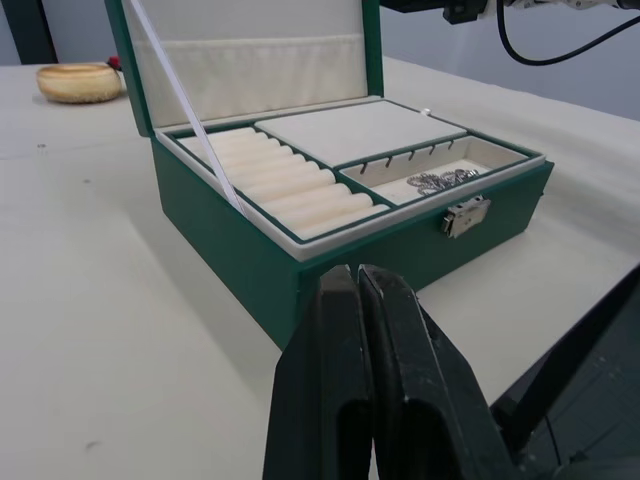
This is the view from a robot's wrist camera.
Between the surface at (x=327, y=99) and the surface at (x=162, y=302), the object deeper in the scene is the surface at (x=327, y=99).
The surface at (x=243, y=327) and the surface at (x=347, y=335) sit about 0.16 m from each other.
When the surface at (x=272, y=266) and the surface at (x=377, y=196) are compared by distance to the camera, the closer is the surface at (x=272, y=266).
Of the surface at (x=437, y=169) and the surface at (x=347, y=335), the one sitting further away is the surface at (x=437, y=169).
From the lens, the surface at (x=243, y=327) is about 0.21 m away.
